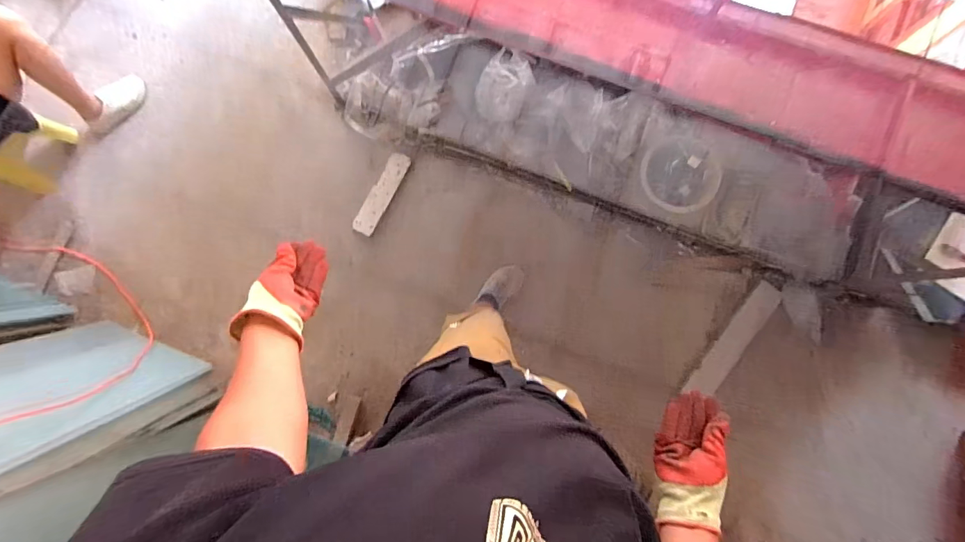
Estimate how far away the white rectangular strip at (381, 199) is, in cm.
158.3
